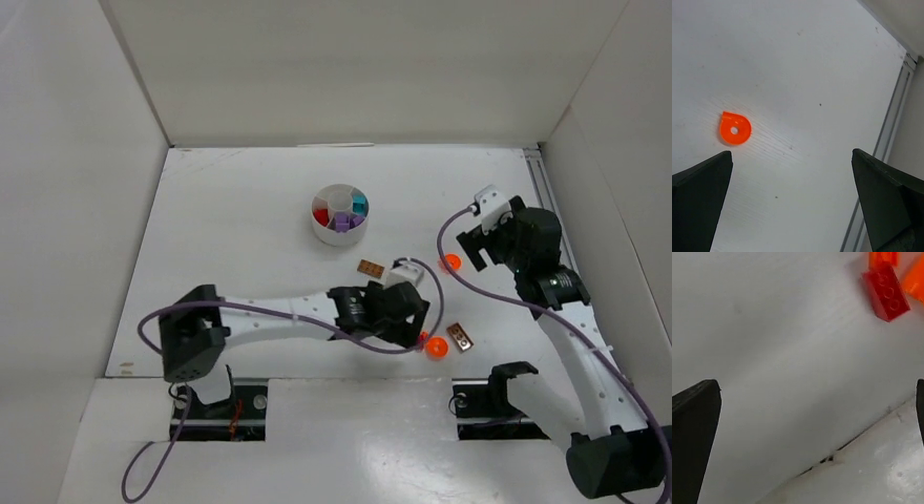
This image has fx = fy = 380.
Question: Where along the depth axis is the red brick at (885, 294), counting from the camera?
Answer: 21.5 centimeters

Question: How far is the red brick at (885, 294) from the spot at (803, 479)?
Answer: 13.3 centimeters

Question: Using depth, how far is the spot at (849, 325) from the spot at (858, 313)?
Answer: 0.9 centimeters

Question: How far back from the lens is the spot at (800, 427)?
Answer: 24.9 centimeters

